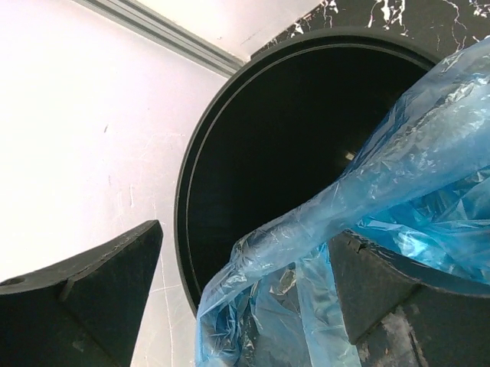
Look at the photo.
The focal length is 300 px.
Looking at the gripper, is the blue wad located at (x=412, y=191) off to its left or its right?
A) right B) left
A)
